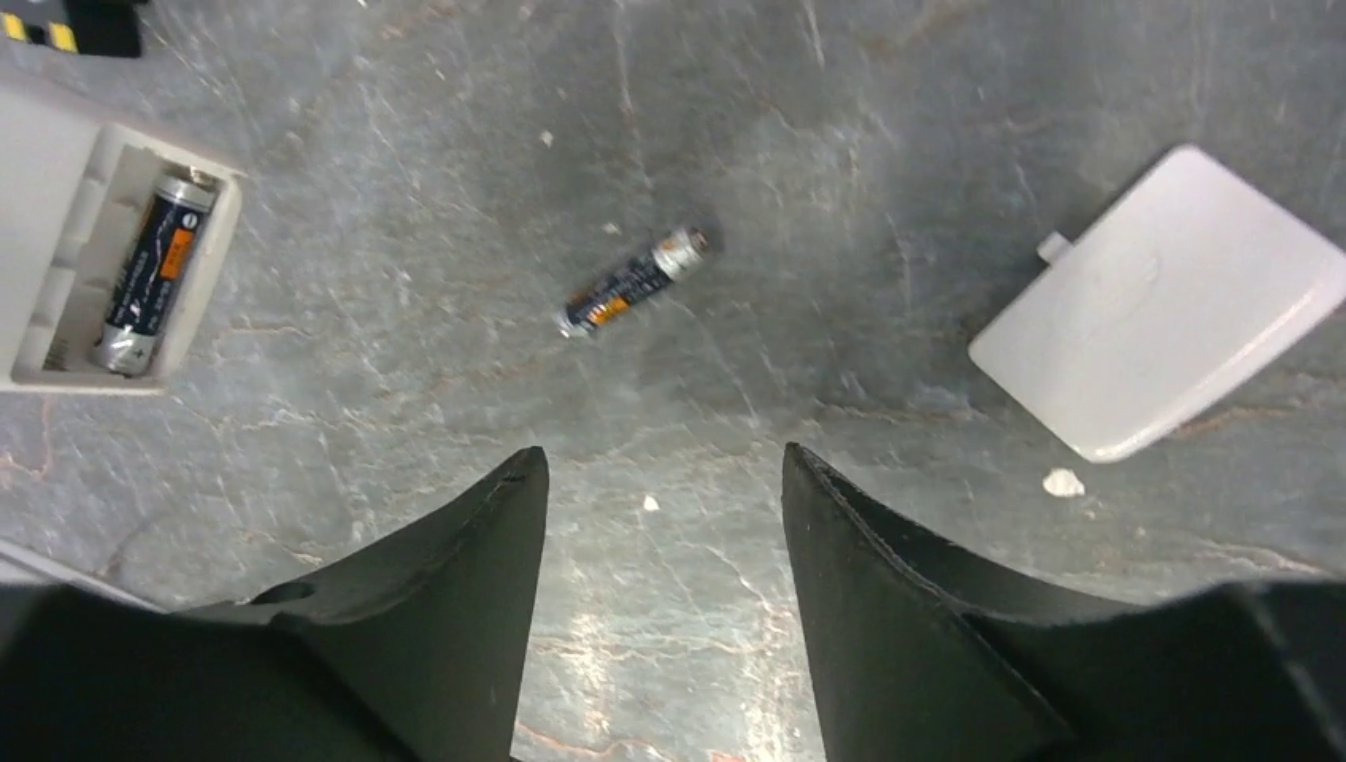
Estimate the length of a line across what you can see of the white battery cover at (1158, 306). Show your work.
Real span ≈ 3.7 cm
Edge pixels: (1093, 222), (1226, 394)
Span in the image = √((1226 − 1093)² + (394 − 222)²) = 217 px
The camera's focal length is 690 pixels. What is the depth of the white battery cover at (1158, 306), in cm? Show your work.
Depth = focal length × real span / span in the image = 690 × 3.7 / 217 = 11.8 cm
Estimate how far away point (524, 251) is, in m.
0.176
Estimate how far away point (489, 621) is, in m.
0.100
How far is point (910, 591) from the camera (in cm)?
7.3
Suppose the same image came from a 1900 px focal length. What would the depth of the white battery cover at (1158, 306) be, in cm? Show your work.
Depth = focal length × real span / span in the image = 1900 × 3.7 / 217 = 32.4 cm
